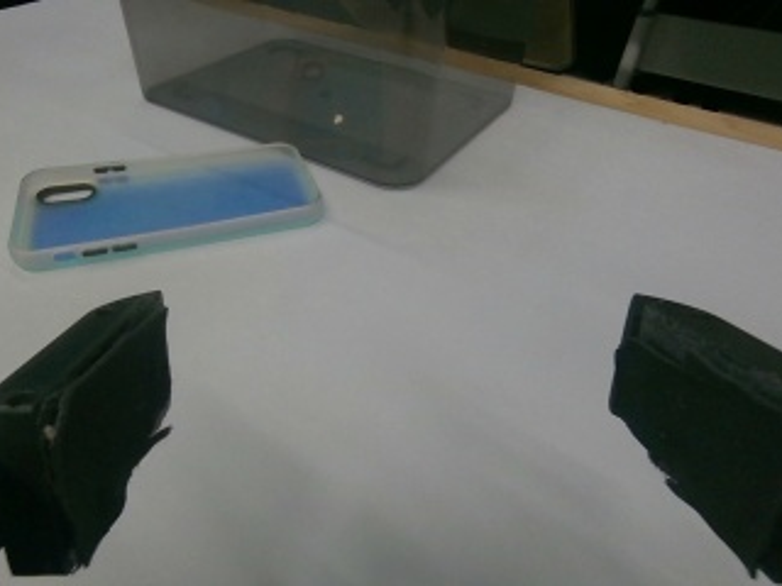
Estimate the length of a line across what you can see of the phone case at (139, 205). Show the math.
True size ≈ 15.4 cm
Edges: (13, 224), (313, 181)
Size in the image = sqrt((313 - 13)^2 + (224 - 181)^2) = 303 px
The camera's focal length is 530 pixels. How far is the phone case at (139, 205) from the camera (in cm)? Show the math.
Depth = focal length * true size / size in the image = 530 * 15.4 / 303 = 26.9 cm
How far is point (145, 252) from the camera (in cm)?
24.8
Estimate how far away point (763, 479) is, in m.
0.063
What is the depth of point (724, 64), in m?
1.374
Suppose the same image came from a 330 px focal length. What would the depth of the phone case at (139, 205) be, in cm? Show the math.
Depth = focal length * true size / size in the image = 330 * 15.4 / 303 = 16.8 cm
